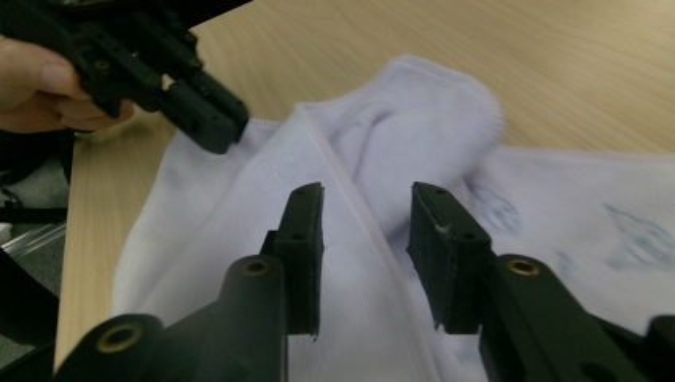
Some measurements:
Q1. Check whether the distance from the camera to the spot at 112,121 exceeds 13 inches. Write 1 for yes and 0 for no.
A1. 0

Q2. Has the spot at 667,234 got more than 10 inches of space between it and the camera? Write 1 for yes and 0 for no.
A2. 0

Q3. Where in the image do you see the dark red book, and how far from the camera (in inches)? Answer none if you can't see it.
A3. none

